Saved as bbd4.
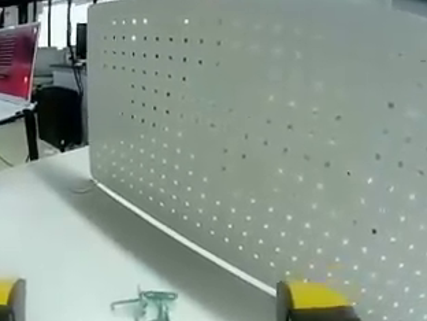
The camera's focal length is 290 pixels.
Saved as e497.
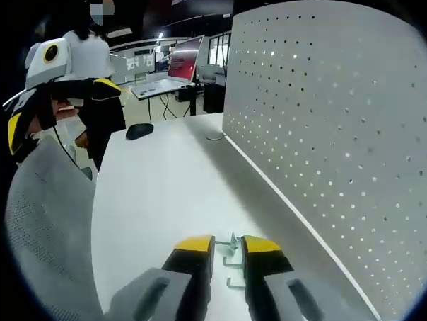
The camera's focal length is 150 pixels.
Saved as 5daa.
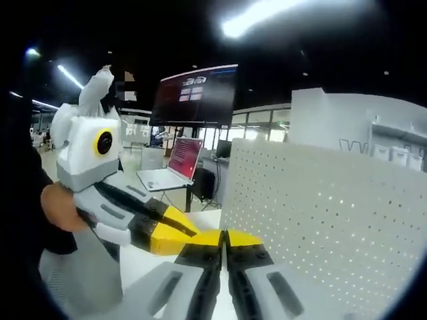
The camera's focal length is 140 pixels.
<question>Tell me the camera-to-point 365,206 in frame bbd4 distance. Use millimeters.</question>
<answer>approx. 278 mm</answer>
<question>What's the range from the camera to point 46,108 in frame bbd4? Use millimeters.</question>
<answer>approx. 2472 mm</answer>
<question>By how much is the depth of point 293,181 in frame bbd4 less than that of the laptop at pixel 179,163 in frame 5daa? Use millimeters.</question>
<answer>546 mm</answer>
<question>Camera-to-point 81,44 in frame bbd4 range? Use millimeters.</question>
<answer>approx. 2441 mm</answer>
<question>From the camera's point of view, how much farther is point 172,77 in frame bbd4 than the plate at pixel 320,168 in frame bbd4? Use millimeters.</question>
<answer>approx. 82 mm</answer>
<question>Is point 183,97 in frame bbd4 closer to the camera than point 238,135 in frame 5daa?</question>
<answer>yes</answer>
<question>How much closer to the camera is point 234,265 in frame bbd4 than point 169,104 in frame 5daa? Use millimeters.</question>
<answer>370 mm</answer>
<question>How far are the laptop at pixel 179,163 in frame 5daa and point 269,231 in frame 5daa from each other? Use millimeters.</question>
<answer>approx. 698 mm</answer>
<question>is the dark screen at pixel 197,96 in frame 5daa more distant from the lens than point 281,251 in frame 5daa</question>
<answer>yes</answer>
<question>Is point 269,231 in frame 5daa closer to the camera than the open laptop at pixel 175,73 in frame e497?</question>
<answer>yes</answer>
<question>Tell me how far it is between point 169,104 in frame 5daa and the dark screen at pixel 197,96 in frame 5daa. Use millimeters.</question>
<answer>approx. 216 mm</answer>
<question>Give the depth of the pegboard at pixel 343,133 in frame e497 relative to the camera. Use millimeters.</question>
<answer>approx. 132 mm</answer>
